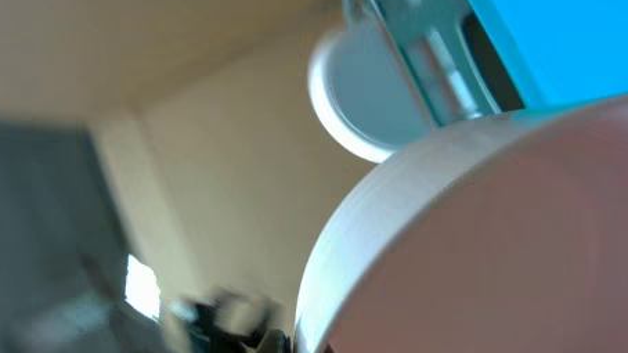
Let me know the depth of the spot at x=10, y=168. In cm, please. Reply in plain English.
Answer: In camera coordinates, the spot at x=10, y=168 has a depth of 217.5cm.
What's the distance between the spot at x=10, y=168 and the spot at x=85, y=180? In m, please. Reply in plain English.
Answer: The distance of the spot at x=10, y=168 from the spot at x=85, y=180 is about 0.408m.
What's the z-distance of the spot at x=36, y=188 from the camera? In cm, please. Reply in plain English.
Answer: In this image, the depth of the spot at x=36, y=188 is roughly 227.1cm.
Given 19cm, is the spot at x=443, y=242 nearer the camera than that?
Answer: Yep
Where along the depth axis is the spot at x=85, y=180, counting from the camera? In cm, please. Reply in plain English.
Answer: Relative to the camera, the spot at x=85, y=180 sits at a depth of 252.0cm.
